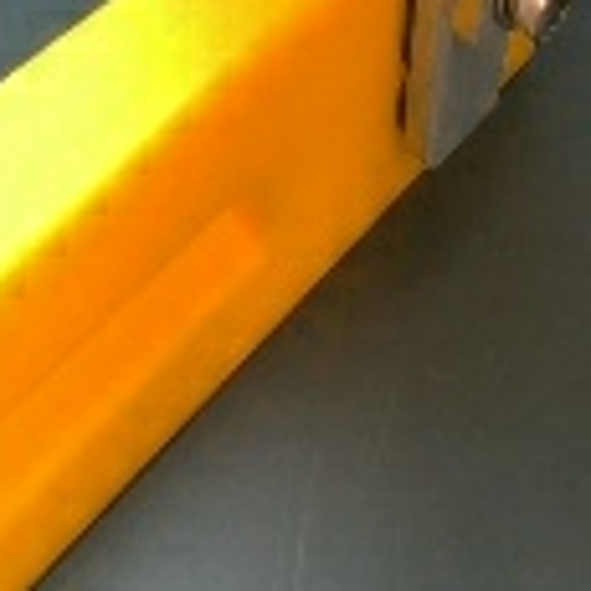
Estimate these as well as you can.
[request] How much greater is the camera distance to the spot at pixel (516,244) than to the spot at pixel (7,244)?
[reply] around 0.055 meters
[request] How much greater is the camera distance to the spot at pixel (434,125) than to the spot at pixel (131,208)?
[reply] around 0.035 meters
[request] How much greater is the camera distance to the spot at pixel (393,172) than to the spot at pixel (136,43)?
[reply] around 0.038 meters
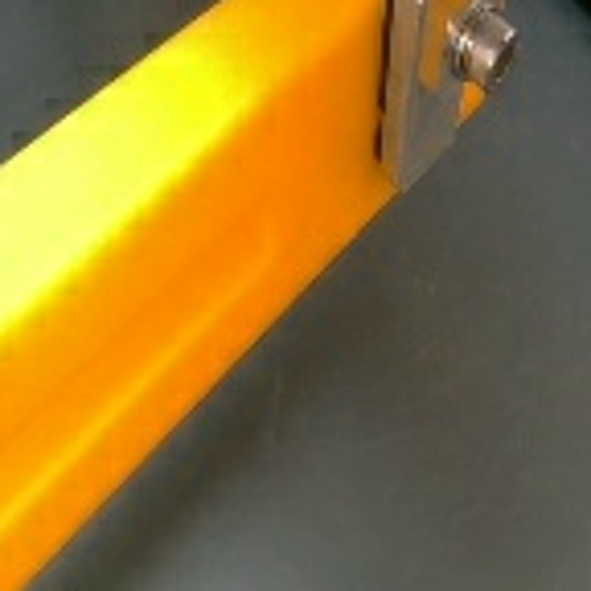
[request] How much greater is the camera distance to the spot at pixel (556,14) than to the spot at pixel (67,461)?
[reply] around 0.135 meters
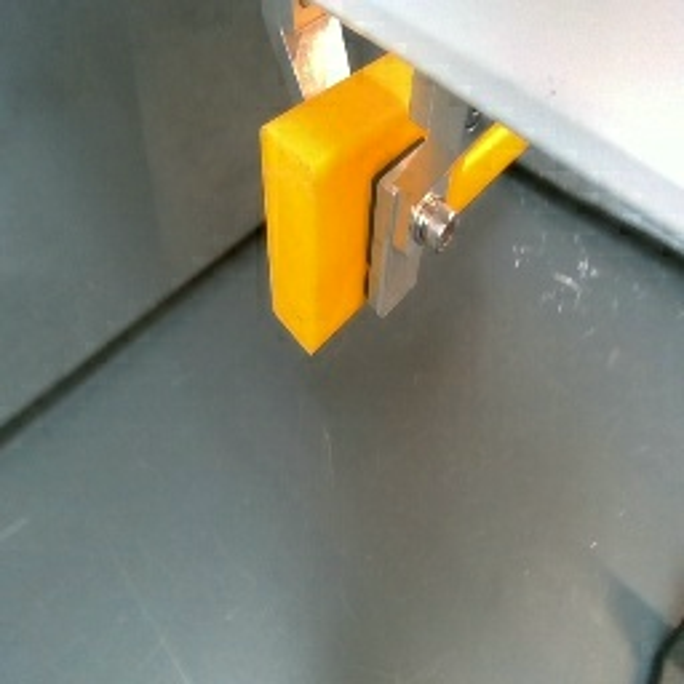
[request] How much greater is the camera distance to the spot at pixel (204,354) than to the spot at pixel (73,519)?
[reply] around 0.037 meters
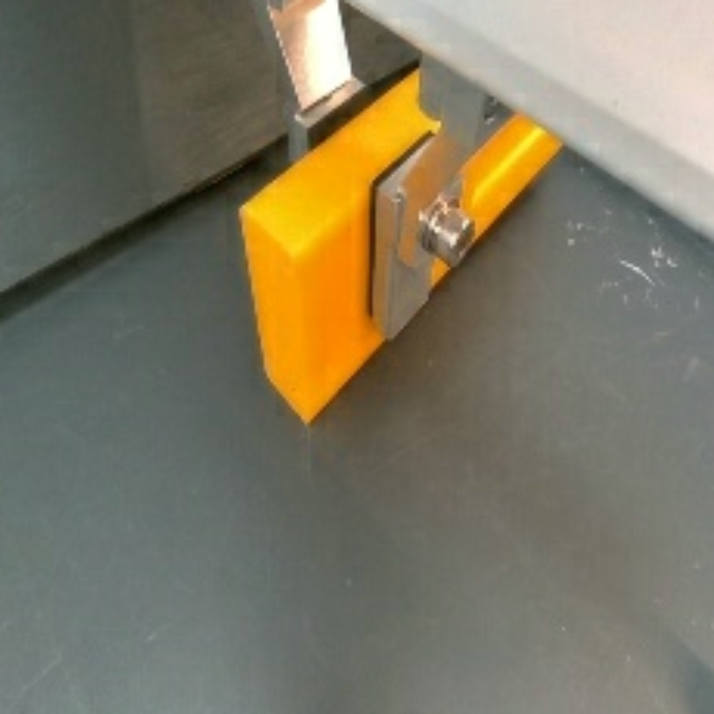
[request] How much greater is the camera distance to the spot at pixel (156,147) than to the spot at pixel (352,507)?
[reply] around 0.044 meters
